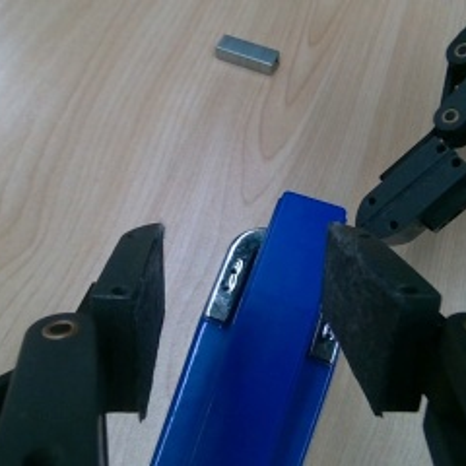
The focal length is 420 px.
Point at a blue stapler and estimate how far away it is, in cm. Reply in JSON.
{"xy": [268, 331], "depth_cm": 12.2}
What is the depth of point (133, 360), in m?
0.08
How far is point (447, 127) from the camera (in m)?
0.14
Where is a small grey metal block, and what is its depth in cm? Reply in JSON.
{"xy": [249, 51], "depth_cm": 24.0}
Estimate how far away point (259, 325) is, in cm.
12.9
